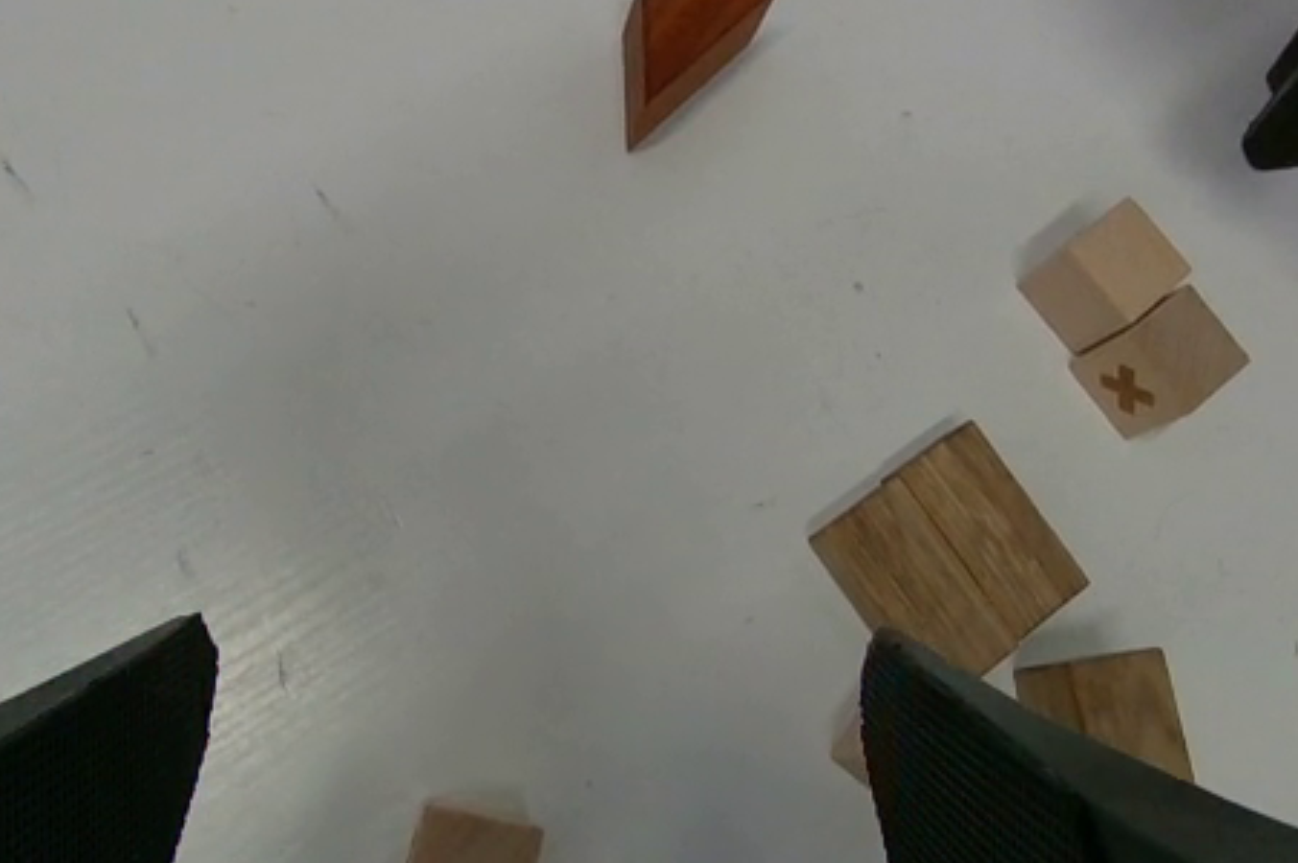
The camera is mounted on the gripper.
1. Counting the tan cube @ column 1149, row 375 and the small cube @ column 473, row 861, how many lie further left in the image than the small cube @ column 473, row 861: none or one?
none
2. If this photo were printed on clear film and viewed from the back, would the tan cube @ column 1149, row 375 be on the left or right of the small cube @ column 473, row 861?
left
